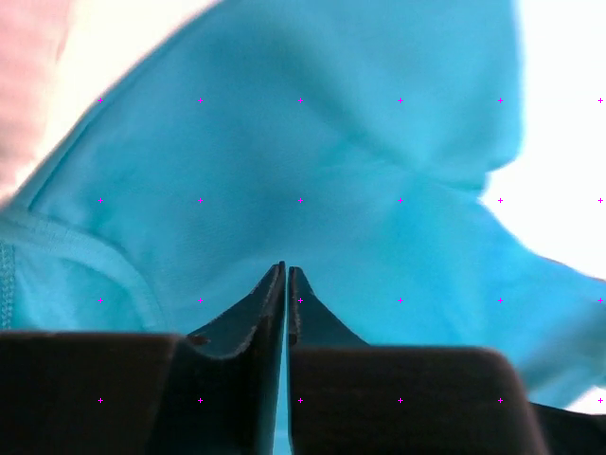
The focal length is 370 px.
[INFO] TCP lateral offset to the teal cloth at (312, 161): 0.011 metres right.
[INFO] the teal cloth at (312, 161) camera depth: 0.190 metres.
